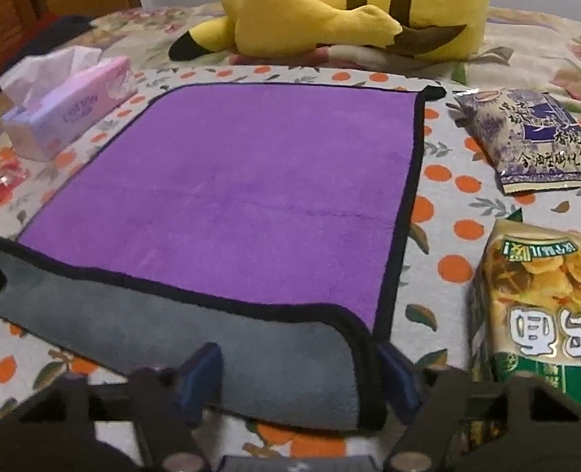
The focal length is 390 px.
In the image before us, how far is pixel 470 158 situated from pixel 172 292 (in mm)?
240

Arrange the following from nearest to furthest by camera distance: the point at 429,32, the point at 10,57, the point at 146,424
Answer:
the point at 146,424, the point at 429,32, the point at 10,57

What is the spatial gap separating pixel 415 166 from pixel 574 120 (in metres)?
0.167

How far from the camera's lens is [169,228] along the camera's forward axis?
255 mm

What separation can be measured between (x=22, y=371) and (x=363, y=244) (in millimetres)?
226

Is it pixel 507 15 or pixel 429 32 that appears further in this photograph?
pixel 507 15

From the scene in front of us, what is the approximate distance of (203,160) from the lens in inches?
12.11

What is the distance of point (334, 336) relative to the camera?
0.158 metres

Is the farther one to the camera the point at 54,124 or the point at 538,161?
the point at 54,124

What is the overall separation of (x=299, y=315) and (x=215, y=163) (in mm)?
169

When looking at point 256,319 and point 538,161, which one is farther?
point 538,161

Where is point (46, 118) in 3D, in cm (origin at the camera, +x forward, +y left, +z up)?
(34.6, 26.3, 13.1)

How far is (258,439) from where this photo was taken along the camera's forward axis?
15.4 centimetres

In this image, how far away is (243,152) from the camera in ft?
1.010

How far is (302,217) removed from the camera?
247 mm

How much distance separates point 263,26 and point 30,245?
14.31 inches

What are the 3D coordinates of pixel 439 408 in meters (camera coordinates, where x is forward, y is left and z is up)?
(0.072, -0.031, -0.036)

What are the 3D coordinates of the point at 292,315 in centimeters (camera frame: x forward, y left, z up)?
(18.1, -0.1, -3.7)

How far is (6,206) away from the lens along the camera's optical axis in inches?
12.68

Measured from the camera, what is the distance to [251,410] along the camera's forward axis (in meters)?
0.153

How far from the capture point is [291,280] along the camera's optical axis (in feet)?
0.701

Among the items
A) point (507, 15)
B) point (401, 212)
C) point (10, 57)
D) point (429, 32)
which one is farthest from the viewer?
point (10, 57)

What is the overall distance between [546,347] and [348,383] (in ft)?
0.272
